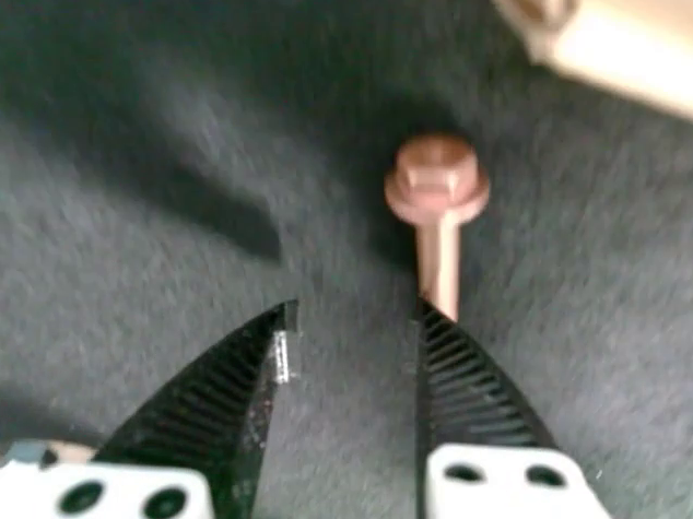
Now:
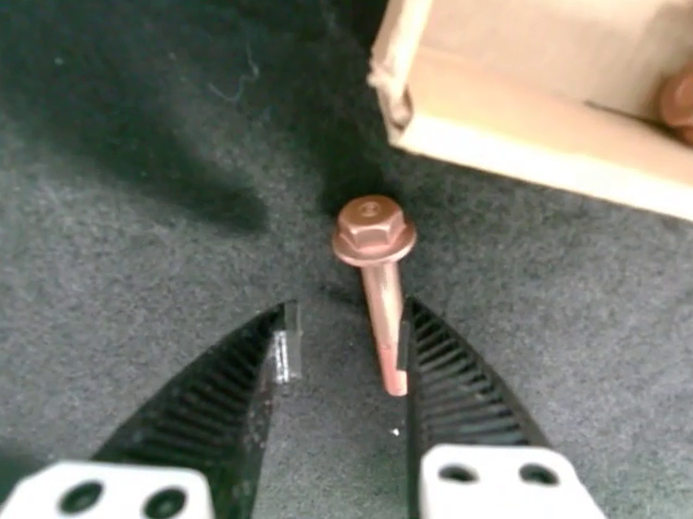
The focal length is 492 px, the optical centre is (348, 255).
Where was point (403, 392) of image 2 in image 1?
hidden
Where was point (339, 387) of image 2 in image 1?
[374, 353]
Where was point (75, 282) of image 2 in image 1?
[87, 216]
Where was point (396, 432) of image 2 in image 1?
hidden
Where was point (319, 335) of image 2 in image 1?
[360, 296]
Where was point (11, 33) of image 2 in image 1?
out of view
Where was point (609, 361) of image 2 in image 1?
[681, 347]
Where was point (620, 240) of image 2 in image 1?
out of view
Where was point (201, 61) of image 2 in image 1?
out of view
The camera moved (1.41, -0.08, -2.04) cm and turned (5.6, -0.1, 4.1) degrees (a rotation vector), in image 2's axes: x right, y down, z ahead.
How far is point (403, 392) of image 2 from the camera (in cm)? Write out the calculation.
In image 1: hidden, so can't triangulate
Depth by eye: about 16.8 cm
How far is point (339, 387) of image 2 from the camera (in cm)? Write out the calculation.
In image 1: (374, 353)
Lens distortion: small
Without the rotation = (374, 353) rotated by (-5.6, 0.1, -4.1) degrees = (384, 402)
Shift in x = 384 - 339 = 45 px
Pixels from centre = 384 - 348 = 36 px
Depth = (focal length * move right - pixels from centre * move ahead) / shift = (492 * 1.41 - 36 * (-2.04)) / 45 = (693.72 - (-73.44)) / 45 = 767.16 / 45 = 17.0 cm
